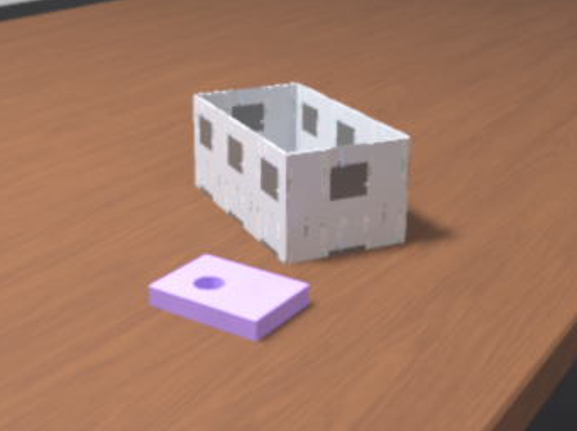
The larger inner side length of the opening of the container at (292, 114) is 0.15 m.
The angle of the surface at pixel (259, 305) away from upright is 89°.
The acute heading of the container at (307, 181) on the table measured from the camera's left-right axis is 64°.
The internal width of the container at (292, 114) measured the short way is 0.08 m.
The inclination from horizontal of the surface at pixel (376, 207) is 90°.
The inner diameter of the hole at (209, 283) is 0.02 m.
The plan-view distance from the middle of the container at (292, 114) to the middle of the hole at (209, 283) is 0.14 m.
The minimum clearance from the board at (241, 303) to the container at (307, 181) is 0.04 m.
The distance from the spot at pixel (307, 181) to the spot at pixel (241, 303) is 0.10 m.
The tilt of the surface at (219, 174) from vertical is 0°.
